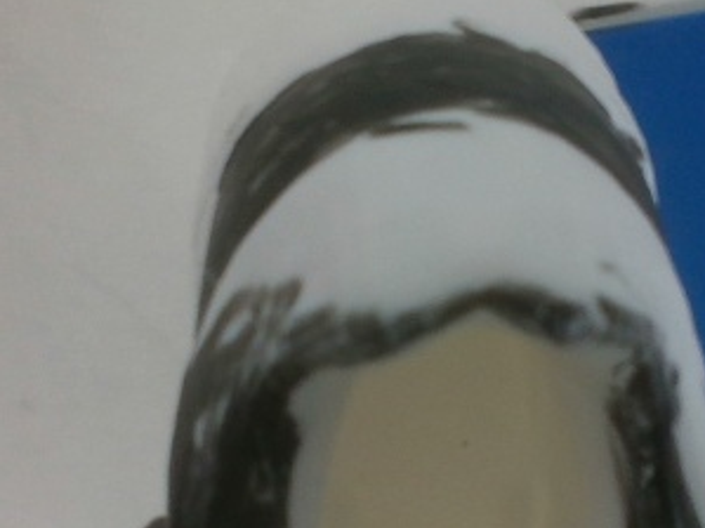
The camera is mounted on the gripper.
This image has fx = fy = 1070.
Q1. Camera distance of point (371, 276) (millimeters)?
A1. ~88 millimeters

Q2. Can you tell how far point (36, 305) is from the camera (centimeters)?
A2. ~19.3 centimeters

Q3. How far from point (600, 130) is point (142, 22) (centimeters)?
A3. ~7.9 centimeters

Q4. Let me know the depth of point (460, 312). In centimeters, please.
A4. ~8.8 centimeters

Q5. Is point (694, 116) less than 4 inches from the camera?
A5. No

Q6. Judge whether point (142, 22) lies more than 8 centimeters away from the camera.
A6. Yes

